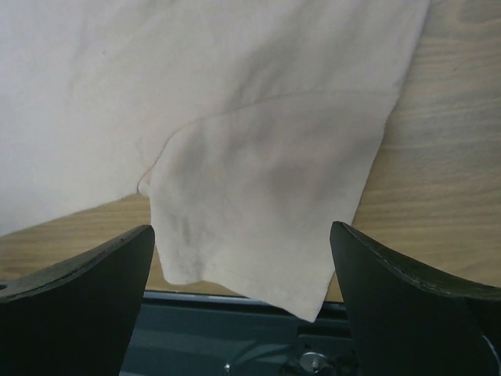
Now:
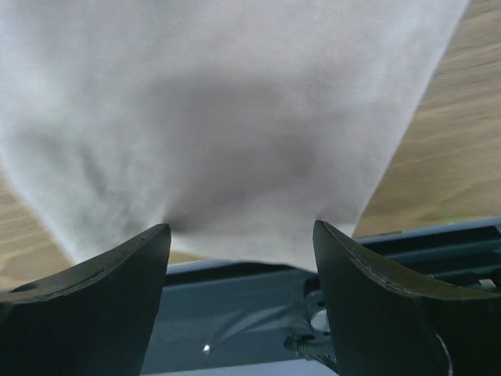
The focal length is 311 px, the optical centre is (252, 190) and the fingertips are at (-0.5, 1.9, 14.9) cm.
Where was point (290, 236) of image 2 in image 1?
[295, 290]
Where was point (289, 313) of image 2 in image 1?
[286, 352]
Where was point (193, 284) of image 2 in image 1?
[224, 312]
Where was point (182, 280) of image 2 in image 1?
[218, 308]
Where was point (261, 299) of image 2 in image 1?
[268, 334]
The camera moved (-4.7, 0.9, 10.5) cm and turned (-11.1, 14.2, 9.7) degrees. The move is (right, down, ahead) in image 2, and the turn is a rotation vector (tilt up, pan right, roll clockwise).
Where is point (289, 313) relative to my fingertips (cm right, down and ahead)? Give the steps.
Match in image 1: (286, 352)
Lens distortion: small
Corrected for the turn = (286, 352) rotated by (11.1, -14.2, -9.7) degrees = (229, 280)
Shift in x = 229 - 289 = -60 px
Pixels from centre = 229 - 252 = -23 px
Depth = (focal length · move right - pixels from centre · move ahead) / shift = (311 · (-4.7) - (-23) · 10.5) / (-60) = (-1461.7 - (-241.5)) / (-60) = -1220.2 / (-60) = 20.3 cm
Right of the camera = (x - centre x) · depth / focal length = (289 - 252) · 20.3 / 311 = 2.4 cm
Down from the camera = (y - centre y) · depth / focal length = (313 - 190) · 20.3 / 311 = 8.0 cm
From the fingertips = (right, down, depth) - fingertips = (2.4, 8.0, 20.3) - (-0.5, 1.9, 14.9) = (2.9, 6.1, 5.4) cm
Between the fingers? no
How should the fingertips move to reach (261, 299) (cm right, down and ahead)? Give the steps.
Match in image 1: (268, 334)
Lens distortion: small
Corrected for the turn = (268, 334) rotated by (11.1, -14.2, -9.7) degrees = (210, 269)
Shift in x = 210 - 261 = -51 px
Pixels from centre = 210 - 252 = -42 px
Depth = (focal length · move right - pixels from centre · move ahead) / shift = (311 · (-4.7) - (-42) · 10.5) / (-51) = (-1461.7 - (-441)) / (-51) = -1020.7 / (-51) = 20.0 cm
Right of the camera = (x - centre x) · depth / focal length = (261 - 252) · 20.0 / 311 = 0.6 cm
Down from the camera = (y - centre y) · depth / focal length = (299 - 190) · 20.0 / 311 = 7.0 cm
From the fingertips = (right, down, depth) - fingertips = (0.6, 7.0, 20.0) - (-0.5, 1.9, 14.9) = (1.1, 5.1, 5.1) cm
Between the fingers? no
